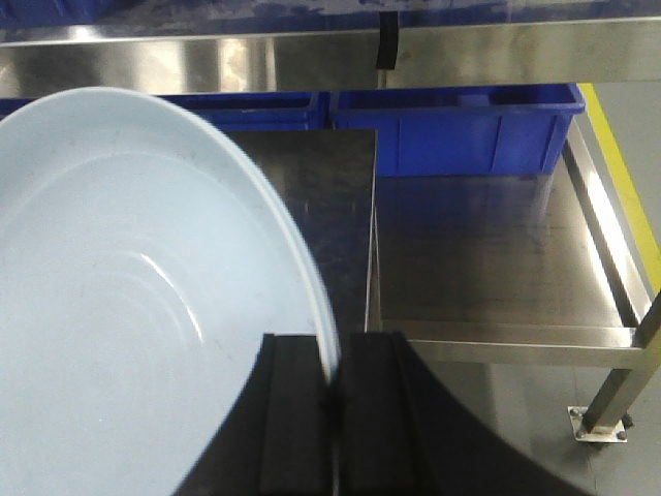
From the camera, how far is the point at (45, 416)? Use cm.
Its depth is about 17.9cm.
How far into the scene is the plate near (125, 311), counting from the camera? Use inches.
Estimated at 7.0in.
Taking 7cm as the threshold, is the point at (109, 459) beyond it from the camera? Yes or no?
Yes
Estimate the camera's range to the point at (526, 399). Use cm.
That's 111.9cm.
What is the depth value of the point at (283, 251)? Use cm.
Approximately 14.4cm.
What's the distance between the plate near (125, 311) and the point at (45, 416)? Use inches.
About 1.8in apart.
